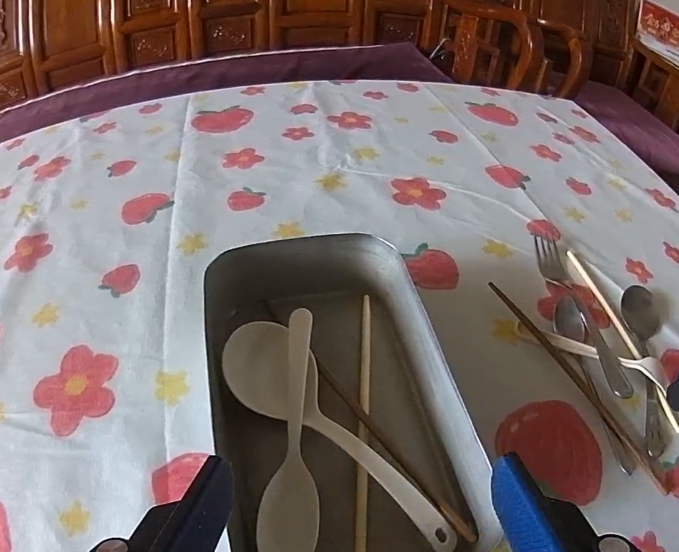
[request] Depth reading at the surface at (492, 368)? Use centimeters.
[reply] 28.5cm
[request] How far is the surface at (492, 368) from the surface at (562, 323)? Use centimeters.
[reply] 7.4cm
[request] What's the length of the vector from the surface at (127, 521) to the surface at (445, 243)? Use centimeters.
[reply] 32.1cm
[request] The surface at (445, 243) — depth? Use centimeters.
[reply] 37.5cm
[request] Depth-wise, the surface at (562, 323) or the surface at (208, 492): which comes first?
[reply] The surface at (208, 492)
